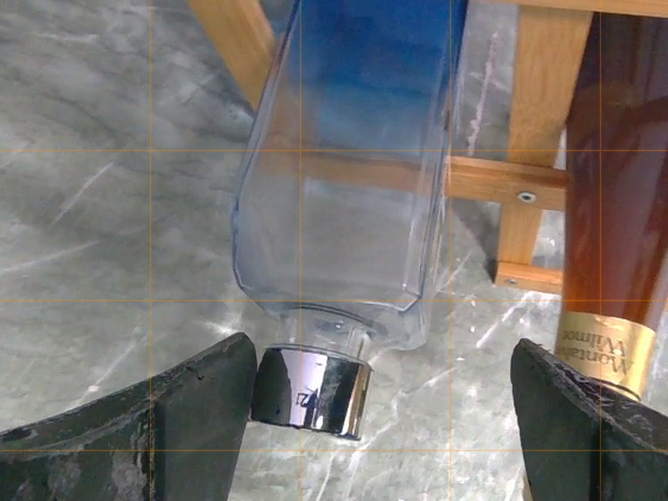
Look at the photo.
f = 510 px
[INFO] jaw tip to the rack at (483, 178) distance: 0.095 m
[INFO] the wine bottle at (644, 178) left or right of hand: right
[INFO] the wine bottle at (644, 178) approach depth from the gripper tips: 0.045 m
